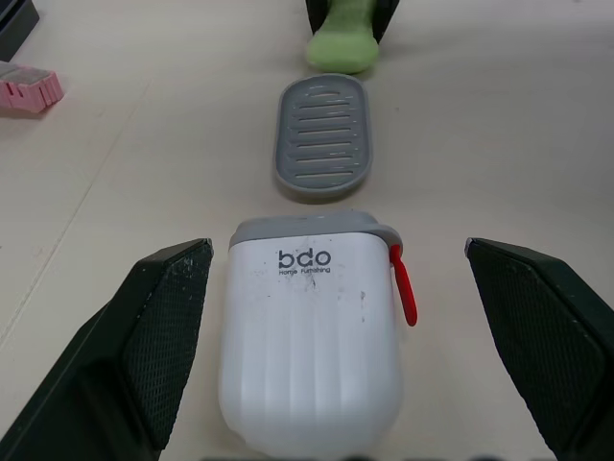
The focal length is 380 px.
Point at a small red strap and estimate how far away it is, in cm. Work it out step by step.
Location: (403, 289)
Endpoints: (393, 245), (414, 325)
Size in pixels = √((414 − 393)² + (325 − 245)²) = 83 px
Actual size ≈ 3.4 cm
Depth = focal length × actual size ÷ size in pixels = 380 × 3.4 ÷ 83 = 15.6 cm
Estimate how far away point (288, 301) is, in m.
0.132
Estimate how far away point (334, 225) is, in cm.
14.6
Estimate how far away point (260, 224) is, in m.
0.152
